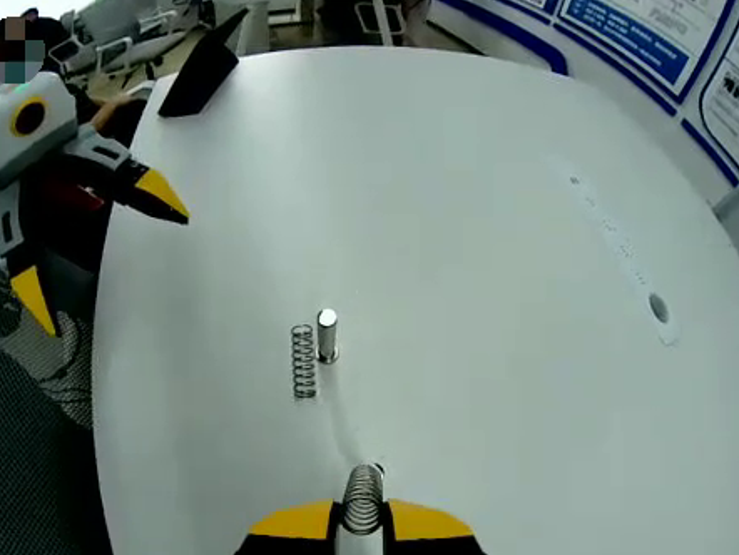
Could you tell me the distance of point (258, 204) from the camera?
12.92 inches

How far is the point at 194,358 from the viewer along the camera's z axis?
235 millimetres

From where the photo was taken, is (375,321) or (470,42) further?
(470,42)

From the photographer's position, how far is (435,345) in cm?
26.4

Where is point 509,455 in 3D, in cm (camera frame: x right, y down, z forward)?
(10.4, 12.6, 21.9)

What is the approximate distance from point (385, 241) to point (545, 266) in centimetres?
16.5

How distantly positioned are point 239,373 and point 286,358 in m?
0.036

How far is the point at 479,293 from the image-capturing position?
29.7 cm

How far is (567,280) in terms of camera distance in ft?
1.058

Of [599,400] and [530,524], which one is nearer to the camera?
[530,524]

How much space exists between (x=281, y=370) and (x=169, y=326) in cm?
10.1

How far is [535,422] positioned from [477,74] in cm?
65.1

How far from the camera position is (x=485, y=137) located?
1.478ft

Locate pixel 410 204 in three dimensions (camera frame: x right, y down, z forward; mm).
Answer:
(41, -74, 348)

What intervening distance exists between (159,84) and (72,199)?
17.14 inches

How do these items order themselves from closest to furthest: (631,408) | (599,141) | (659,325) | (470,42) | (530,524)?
(530,524), (631,408), (659,325), (599,141), (470,42)

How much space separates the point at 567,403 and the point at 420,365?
13.4 cm

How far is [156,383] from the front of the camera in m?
0.220

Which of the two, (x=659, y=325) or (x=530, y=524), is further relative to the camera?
(x=659, y=325)

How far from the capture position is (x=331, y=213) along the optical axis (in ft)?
1.079

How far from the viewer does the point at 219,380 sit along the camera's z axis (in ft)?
0.750

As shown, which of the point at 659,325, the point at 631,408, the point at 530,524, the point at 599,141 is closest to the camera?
the point at 530,524

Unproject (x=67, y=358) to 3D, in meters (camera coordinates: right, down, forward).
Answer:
(-0.399, 0.087, 0.330)
